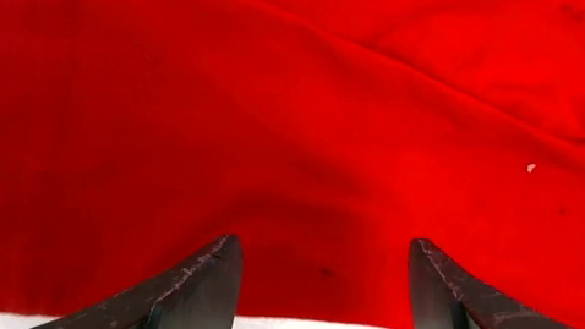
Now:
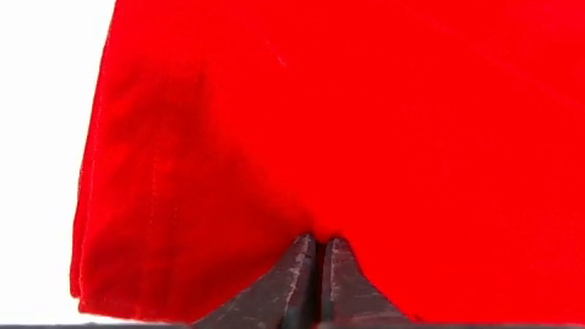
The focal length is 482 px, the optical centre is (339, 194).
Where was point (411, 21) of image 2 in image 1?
[221, 1]
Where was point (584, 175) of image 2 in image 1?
[397, 113]
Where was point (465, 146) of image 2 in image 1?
[290, 104]
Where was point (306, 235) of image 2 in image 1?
moved
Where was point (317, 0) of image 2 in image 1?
out of view
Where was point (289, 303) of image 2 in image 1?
on the gripper
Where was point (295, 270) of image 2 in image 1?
on the gripper
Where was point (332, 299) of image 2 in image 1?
on the gripper
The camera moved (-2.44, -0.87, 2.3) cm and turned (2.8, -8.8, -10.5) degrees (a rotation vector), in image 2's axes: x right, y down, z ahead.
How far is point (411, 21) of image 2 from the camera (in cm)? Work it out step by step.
Same point in image 1: (221, 1)
Lens distortion: small
Without the rotation = (221, 1) rotated by (-2.8, 8.8, 10.5) degrees = (332, 20)
Shift in x = 332 − 411 = -79 px
Pixels from centre = 332 − 339 = -7 px
Depth = (focal length × move right − pixels from centre × move ahead) ÷ shift = (482 × (-2.44) − (-7) × 2.3) ÷ (-79) = (-1176.08 − (-16.1)) ÷ (-79) = -1159.98 ÷ (-79) = 14.7 cm
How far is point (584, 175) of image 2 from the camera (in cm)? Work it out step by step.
Same point in image 1: (397, 113)
Lens distortion: small
Without the rotation = (397, 113) rotated by (-2.8, 8.8, 10.5) degrees = (485, 154)
Shift in x = 485 − 584 = -99 px
Pixels from centre = 485 − 339 = 146 px
Depth = (focal length × move right − pixels from centre × move ahead) ÷ shift = (482 × (-2.44) − 146 × 2.3) ÷ (-99) = (-1176.08 − 335.8) ÷ (-99) = -1511.88 ÷ (-99) = 15.3 cm
